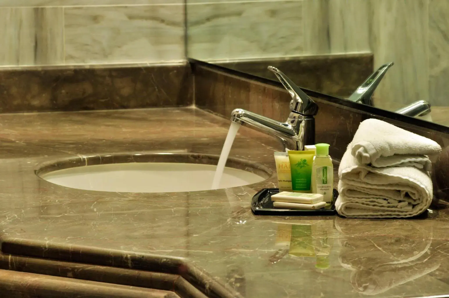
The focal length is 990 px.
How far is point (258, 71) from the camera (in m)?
2.342
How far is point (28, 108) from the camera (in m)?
2.705
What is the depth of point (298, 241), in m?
1.404
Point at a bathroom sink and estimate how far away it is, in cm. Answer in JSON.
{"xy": [151, 172], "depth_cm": 210.0}
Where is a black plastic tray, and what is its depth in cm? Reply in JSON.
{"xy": [268, 209], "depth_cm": 153.7}
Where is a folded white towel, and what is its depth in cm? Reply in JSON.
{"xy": [381, 190], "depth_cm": 147.4}
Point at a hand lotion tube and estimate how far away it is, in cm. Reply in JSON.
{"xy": [301, 170], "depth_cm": 157.2}
